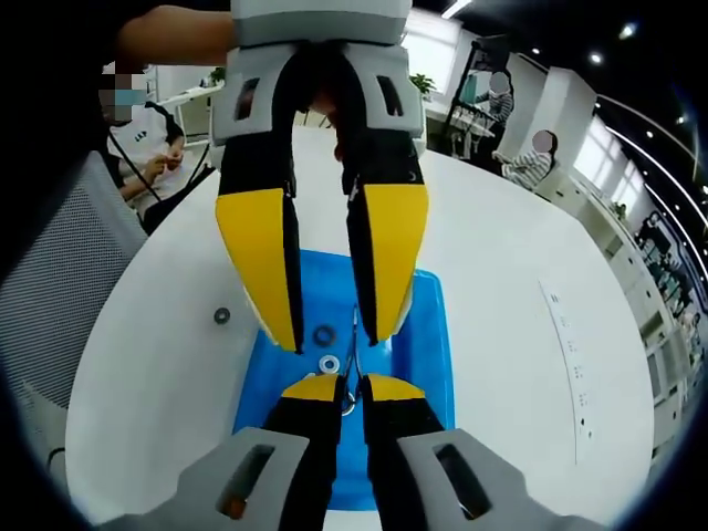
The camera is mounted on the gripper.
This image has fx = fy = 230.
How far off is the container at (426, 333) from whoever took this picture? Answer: 17.0 centimeters
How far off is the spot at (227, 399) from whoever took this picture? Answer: 13.7 centimeters
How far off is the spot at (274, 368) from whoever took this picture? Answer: 15.2 centimeters
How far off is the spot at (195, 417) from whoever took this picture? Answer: 11.9 centimeters
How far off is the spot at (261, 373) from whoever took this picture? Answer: 12.3 centimeters
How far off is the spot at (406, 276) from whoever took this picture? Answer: 6.8 centimeters
